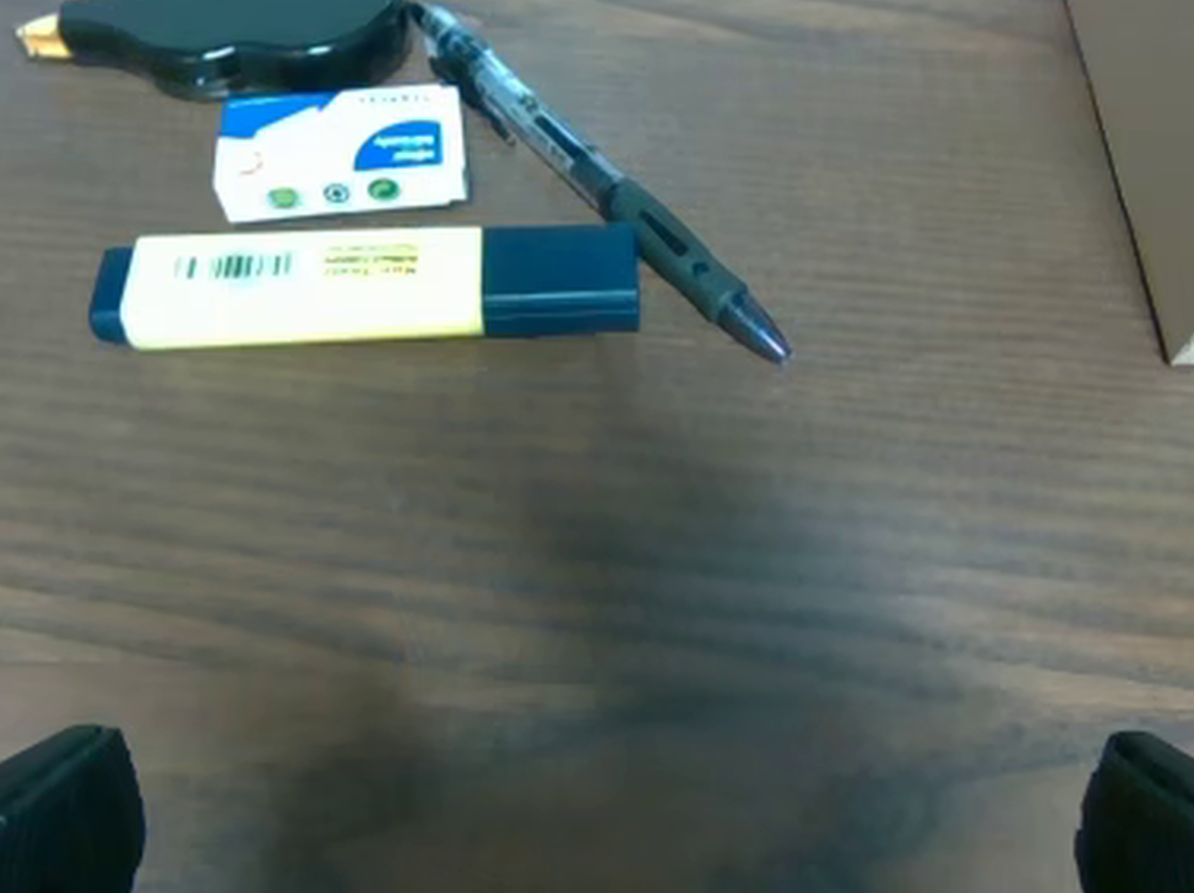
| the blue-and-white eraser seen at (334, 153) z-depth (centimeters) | 23 |
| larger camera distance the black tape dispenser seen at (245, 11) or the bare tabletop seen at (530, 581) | black tape dispenser |
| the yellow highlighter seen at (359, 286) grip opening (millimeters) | 25 |
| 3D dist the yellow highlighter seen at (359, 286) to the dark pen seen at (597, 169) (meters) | 0.06 |
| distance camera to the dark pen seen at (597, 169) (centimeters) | 24 |
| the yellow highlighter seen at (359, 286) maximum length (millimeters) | 115 |
